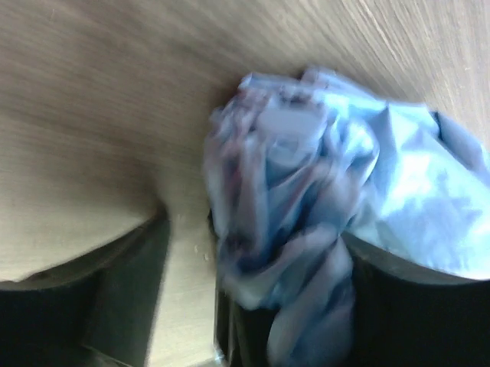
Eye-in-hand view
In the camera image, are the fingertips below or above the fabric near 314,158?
below
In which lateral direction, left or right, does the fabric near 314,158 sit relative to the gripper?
right
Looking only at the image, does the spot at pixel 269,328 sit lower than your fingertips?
yes
